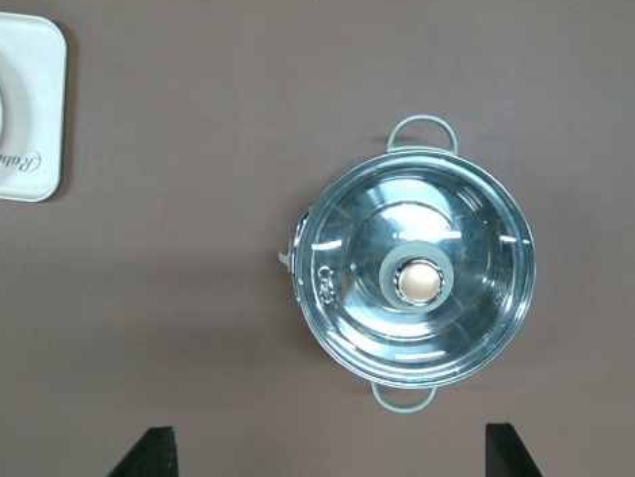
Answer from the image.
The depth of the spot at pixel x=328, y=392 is 674 mm.
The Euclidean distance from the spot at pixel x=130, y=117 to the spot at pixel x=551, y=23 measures 523 mm.
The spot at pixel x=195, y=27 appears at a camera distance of 646 mm.
